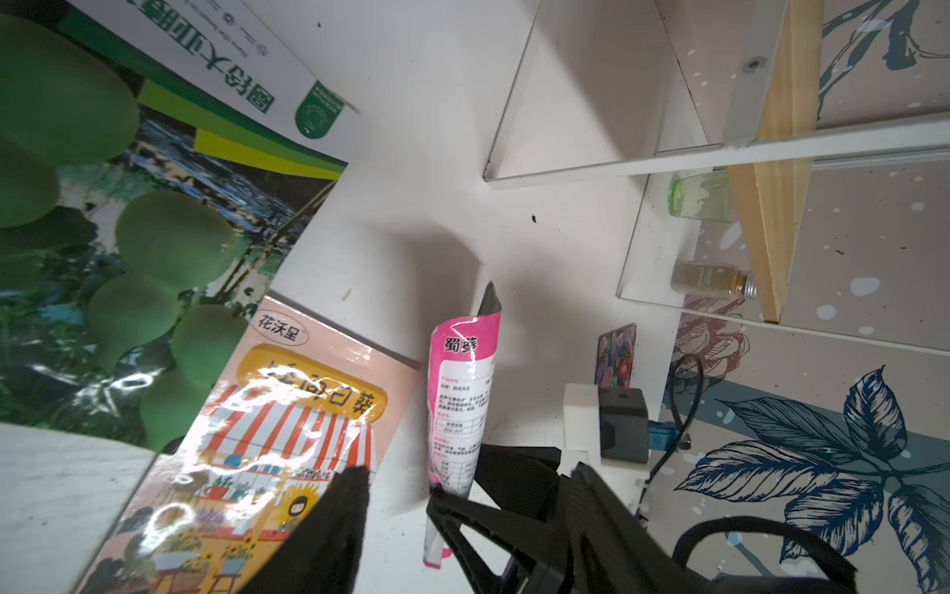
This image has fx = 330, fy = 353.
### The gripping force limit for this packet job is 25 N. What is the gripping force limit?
The gripping force limit is 25 N.

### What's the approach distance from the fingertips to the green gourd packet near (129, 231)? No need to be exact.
In the pointing direction, the distance still to close between the jaws and the green gourd packet near (129, 231) is 6 centimeters.

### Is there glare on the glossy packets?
Yes, bright reflections show on the glossy packets.

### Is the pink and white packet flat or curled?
The pink and white packet is curled.

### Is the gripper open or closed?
The gripper is closed on a pink and white packet.

